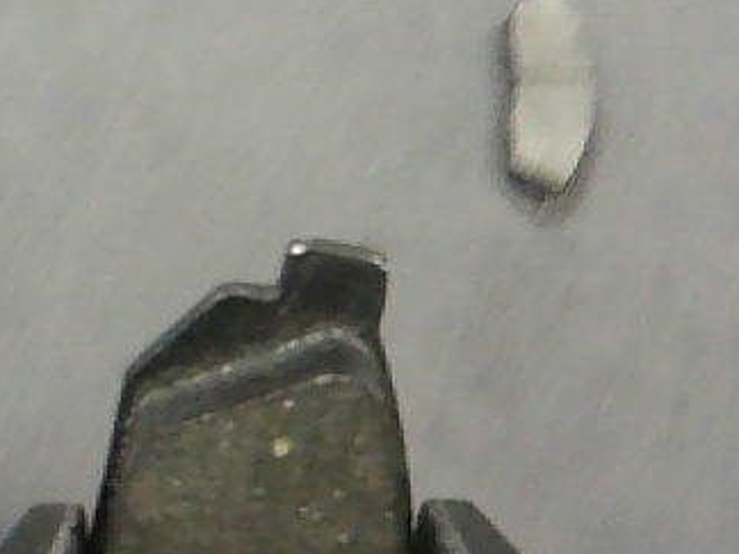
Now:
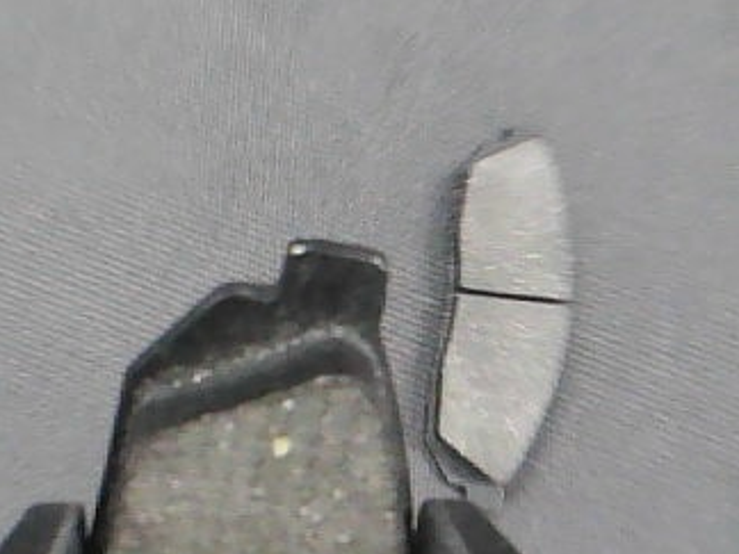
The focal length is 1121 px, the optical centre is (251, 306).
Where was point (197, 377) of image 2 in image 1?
moved
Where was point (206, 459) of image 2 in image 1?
moved
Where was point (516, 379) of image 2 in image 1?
[563, 120]
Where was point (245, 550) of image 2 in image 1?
moved
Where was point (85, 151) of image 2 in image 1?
[248, 27]
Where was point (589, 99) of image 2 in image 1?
out of view
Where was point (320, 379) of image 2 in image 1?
moved
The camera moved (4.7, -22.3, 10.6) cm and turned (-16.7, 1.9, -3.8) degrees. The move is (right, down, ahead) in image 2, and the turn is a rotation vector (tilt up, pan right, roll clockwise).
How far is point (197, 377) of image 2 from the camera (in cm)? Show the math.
Match in image 1: it moved, so can't triangulate
Depth by eye: about 12.8 cm
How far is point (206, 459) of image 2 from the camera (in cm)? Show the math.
Match in image 1: it moved, so can't triangulate
Depth by eye: about 12.6 cm
